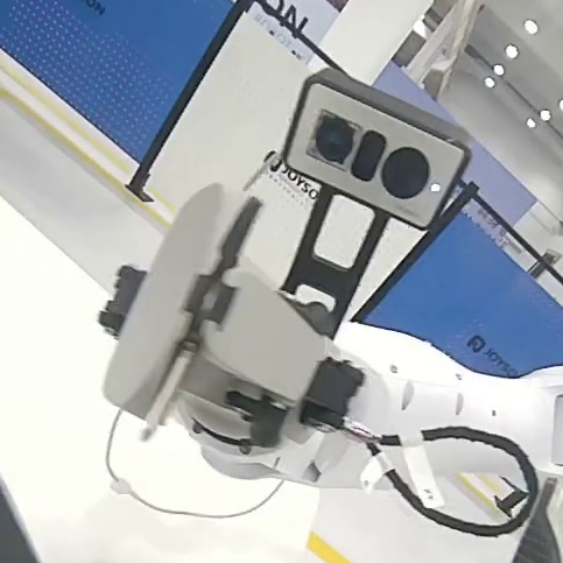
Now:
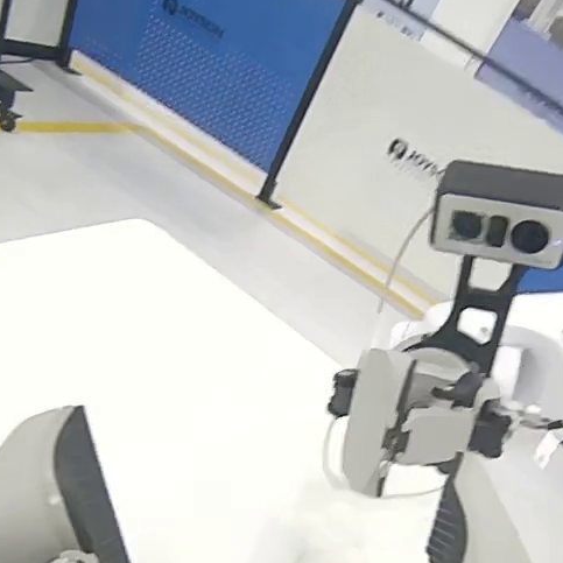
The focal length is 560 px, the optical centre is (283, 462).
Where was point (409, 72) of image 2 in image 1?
[290, 90]
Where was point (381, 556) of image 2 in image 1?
[199, 560]
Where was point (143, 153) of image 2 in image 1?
[5, 120]
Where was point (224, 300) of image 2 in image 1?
[52, 271]
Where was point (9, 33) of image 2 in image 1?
out of view
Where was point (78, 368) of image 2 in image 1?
out of view
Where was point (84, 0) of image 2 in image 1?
out of view
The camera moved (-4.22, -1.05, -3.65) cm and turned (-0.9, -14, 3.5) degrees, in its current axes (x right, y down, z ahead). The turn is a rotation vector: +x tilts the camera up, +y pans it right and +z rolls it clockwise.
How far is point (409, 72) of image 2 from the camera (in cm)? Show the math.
Same point in image 1: (290, 90)
Lens distortion: too large to triangulate
Estimated depth ≈ 267.5 cm
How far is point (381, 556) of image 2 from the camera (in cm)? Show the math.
Same point in image 1: (199, 560)
Lens distortion: small
Without the rotation = (199, 560) rotated by (0.9, 14, -3.5) degrees = (342, 551)
Parallax in x = 342 − 381 = -39 px
Pixels from centre = 342 − 283 = 59 px
Depth = (focal length × move right − pixels from centre × move ahead) / parallax = (560 × (-4.22) − 59 × (-3.65)) / (-39) = (-2363.2 − (-215.35)) / (-39) = -2147.85 / (-39) = 55.1 cm
